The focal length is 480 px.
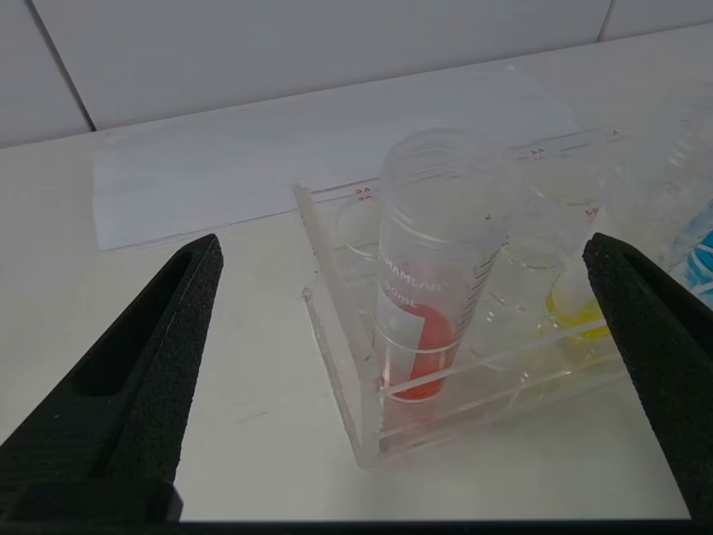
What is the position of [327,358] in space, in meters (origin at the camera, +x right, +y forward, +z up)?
(-0.013, 0.216, -0.041)

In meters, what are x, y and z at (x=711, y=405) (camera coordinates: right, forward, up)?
(0.056, 0.074, -0.022)

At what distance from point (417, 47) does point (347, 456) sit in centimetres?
29.4

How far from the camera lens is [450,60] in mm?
372

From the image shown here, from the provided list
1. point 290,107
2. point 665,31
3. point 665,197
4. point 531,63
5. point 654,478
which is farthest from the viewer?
point 665,31

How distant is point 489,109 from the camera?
0.333 m

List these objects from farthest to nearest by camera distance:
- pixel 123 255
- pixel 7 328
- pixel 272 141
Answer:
pixel 272 141
pixel 123 255
pixel 7 328

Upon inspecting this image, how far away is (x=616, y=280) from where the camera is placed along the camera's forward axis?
0.347 ft

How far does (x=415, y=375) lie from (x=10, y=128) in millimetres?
312

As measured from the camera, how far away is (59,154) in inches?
12.06

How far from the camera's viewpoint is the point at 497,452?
19.1cm

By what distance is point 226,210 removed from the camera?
0.271 metres

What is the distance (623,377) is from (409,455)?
0.340 feet

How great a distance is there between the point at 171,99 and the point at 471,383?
0.881 ft

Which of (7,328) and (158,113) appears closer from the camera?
(7,328)

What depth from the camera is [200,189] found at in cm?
28.1

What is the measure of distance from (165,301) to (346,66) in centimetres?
29.6

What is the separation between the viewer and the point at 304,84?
1.144 ft

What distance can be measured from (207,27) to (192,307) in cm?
25.9

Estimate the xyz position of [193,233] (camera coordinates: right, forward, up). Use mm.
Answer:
(-89, 263, 18)

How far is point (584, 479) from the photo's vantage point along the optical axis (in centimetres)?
18.5

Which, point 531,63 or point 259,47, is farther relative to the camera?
point 531,63

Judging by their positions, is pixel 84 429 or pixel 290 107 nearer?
pixel 84 429
